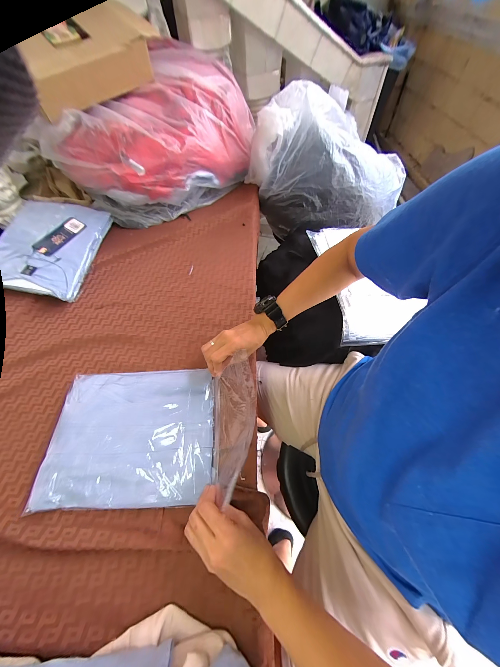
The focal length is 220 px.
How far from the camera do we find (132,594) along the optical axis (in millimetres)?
298

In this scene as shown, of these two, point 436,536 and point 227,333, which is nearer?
point 436,536

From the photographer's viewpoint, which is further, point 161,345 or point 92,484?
point 161,345

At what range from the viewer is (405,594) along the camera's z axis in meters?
0.300

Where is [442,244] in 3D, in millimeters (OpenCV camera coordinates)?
(170, -79, 198)

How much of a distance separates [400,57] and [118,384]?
2506 mm

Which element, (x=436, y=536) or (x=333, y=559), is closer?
(x=436, y=536)

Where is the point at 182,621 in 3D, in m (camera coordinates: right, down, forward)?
(-0.085, 0.361, 0.281)

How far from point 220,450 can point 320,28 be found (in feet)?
3.904

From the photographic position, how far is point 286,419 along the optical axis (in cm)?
50.2

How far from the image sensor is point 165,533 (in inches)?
12.52

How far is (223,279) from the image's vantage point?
0.576 meters

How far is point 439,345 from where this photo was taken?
0.689 feet

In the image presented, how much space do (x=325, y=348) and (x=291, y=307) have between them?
0.489ft

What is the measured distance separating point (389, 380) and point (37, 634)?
0.526 meters

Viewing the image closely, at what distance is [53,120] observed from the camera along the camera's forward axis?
48.0cm

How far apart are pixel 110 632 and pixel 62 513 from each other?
16.4 centimetres

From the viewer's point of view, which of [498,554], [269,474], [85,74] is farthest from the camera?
[269,474]

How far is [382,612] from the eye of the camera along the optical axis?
0.304 meters

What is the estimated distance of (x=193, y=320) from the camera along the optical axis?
1.698ft

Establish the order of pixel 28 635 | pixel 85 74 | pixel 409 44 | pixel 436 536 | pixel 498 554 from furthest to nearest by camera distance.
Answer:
pixel 409 44
pixel 85 74
pixel 28 635
pixel 436 536
pixel 498 554

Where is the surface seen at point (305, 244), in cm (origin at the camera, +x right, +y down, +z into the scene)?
(15.3, -24.8, 62.3)

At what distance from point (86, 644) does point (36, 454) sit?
26.5cm
